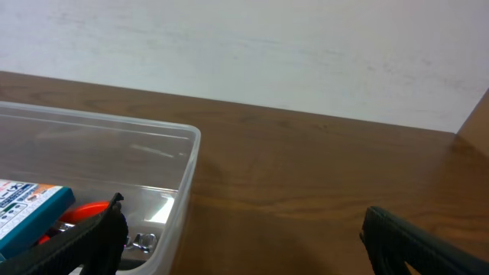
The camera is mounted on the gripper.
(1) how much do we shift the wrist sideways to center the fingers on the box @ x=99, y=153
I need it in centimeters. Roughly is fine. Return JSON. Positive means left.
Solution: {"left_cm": 18}
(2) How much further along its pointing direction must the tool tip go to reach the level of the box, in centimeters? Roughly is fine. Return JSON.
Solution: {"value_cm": 20}
